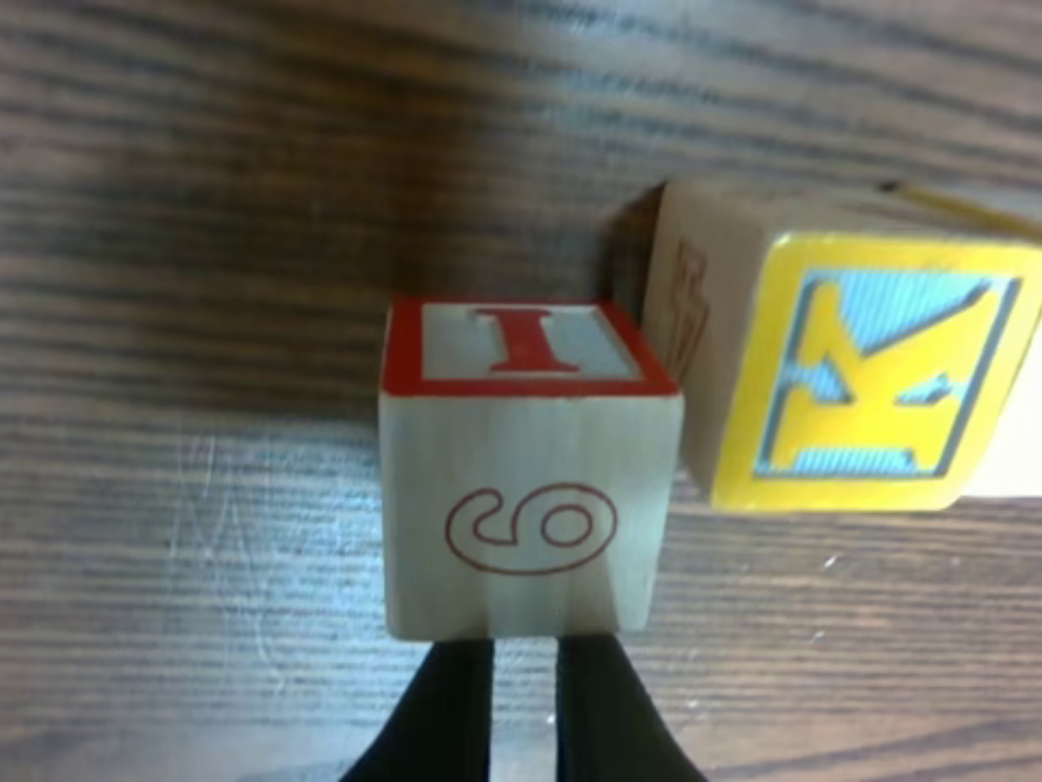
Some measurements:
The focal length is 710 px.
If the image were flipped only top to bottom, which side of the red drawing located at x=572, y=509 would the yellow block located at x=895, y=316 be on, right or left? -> right
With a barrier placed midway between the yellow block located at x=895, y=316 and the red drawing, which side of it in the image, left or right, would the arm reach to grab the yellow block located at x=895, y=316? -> right
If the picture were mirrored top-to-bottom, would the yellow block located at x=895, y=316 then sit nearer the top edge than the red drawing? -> no
